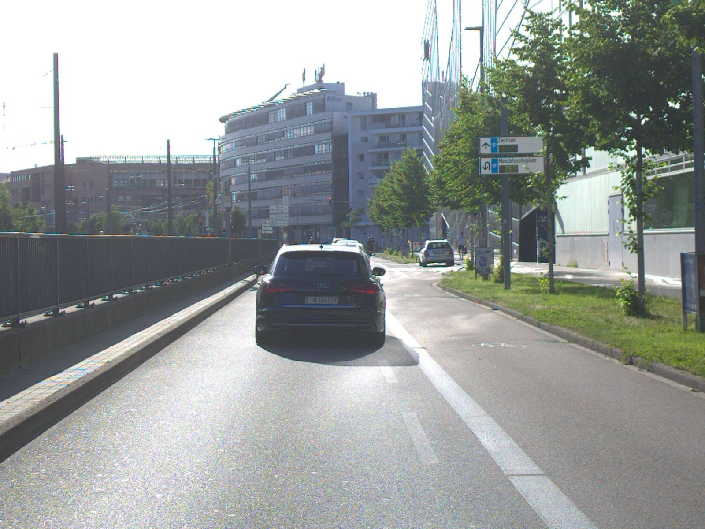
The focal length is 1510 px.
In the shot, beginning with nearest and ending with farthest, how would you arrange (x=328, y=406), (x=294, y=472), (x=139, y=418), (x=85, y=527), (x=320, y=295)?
(x=85, y=527) → (x=294, y=472) → (x=139, y=418) → (x=328, y=406) → (x=320, y=295)

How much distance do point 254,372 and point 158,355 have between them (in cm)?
174

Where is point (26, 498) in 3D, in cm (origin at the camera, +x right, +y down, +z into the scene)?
(-191, 136, 884)

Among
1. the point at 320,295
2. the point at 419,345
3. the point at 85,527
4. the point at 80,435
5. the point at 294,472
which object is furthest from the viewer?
the point at 419,345

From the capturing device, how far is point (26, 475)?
9701 mm

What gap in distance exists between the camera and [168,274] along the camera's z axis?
30.1 meters

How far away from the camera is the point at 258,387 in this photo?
15.6 metres

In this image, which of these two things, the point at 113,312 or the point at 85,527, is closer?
the point at 85,527

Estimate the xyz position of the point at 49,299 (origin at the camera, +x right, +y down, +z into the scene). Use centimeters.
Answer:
(-354, 41, 1760)

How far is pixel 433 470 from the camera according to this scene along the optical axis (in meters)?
10.1

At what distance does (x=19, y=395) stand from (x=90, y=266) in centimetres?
754

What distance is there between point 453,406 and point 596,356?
6.66 meters

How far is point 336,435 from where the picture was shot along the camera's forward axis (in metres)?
11.8

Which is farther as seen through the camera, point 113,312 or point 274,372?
point 113,312

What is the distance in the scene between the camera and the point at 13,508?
8585mm

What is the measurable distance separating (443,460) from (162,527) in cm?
296

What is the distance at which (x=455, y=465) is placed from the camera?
10286mm

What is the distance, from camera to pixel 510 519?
27.1 ft

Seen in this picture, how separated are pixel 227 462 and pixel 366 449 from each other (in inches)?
49.7

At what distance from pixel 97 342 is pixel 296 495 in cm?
1120

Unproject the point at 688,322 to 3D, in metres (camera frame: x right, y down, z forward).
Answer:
(5.54, 0.95, 24.98)

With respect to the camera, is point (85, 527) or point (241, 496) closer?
point (85, 527)

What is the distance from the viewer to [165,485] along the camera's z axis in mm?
9416
